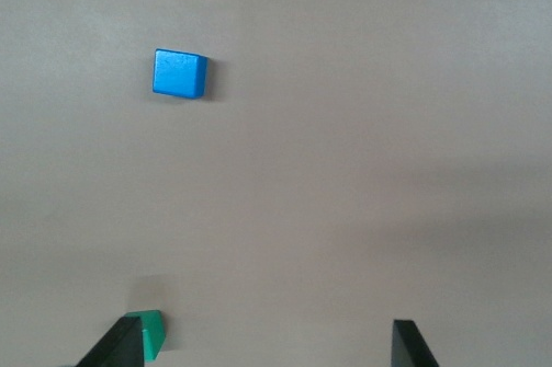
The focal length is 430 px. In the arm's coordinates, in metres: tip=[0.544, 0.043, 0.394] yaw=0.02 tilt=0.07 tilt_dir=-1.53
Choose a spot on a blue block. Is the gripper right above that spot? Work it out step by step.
Blue block: at (179, 75)
Going straight down, the gripper lands at: (288, 165)
Gap right in the image ≈ -0.121 m
Gap up in the image ≈ 0.115 m
Image right, in the arm's axes = (cos(yaw), sin(yaw)) = (cos(0.02), sin(0.02)) = (1.000, 0.020)
Image up, in the arm's axes = (-sin(yaw), cos(yaw)) = (-0.020, 1.000)
Move = gap right × image right + gap up × image up = -0.121 × (1.000, 0.020) + 0.115 × (-0.020, 1.000) = (-0.123, 0.113) m
Goal = tip + move = (0.544, 0.043) + (-0.123, 0.113) = (0.421, 0.156) m
Distance to move = √((-0.123)² + 0.113²) = 0.167 m
Lined up (within 0.02 m)? 0.167 ≥ 0.02, so no
